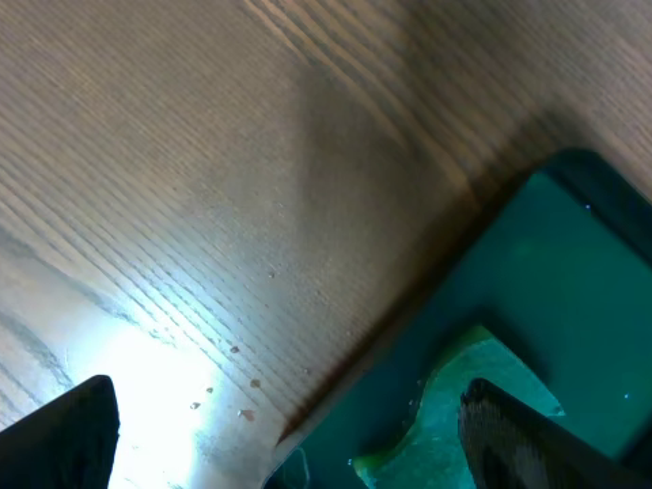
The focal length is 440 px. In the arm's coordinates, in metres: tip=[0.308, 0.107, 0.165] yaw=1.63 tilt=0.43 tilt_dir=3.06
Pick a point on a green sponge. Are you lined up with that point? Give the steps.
Green sponge: pixel (424, 463)
Spot straight below the gripper: (268, 291)
Offset right in the image ≈ 0.099 m
Offset up in the image ≈ -0.109 m
Image right, in the arm's axes = (cos(yaw), sin(yaw)) = (cos(1.63), sin(1.63)) = (-0.059, 0.998)
Image up, in the arm's axes = (-sin(yaw), cos(yaw)) = (-0.998, -0.059)
Move = offset right × image right + offset up × image up = 0.099 × (-0.059, 0.998) + (-0.109) × (-0.998, -0.059) = (0.103, 0.105) m
Target = tip + move = (0.308, 0.107) + (0.103, 0.105) = (0.411, 0.212) m
Length of the move = √(0.103² + 0.105²) = 0.147 m
Lined up (within 0.02 m)? 0.147 ≥ 0.02, so no
